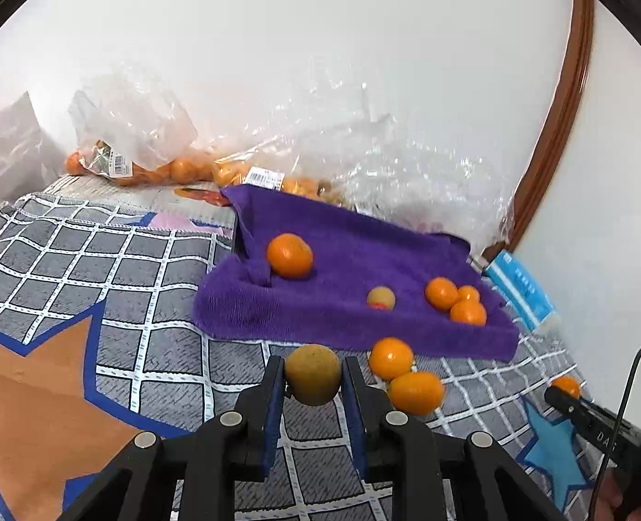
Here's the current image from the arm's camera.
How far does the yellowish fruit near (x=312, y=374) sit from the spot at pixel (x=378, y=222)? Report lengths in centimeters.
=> 32 cm.
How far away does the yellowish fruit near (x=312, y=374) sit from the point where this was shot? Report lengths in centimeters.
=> 10 cm.
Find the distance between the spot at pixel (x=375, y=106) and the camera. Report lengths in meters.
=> 0.46 m.
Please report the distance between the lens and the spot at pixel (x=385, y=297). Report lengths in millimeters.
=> 245 mm.
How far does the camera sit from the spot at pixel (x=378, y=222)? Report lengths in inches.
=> 15 in.
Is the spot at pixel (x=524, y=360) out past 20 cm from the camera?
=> Yep.
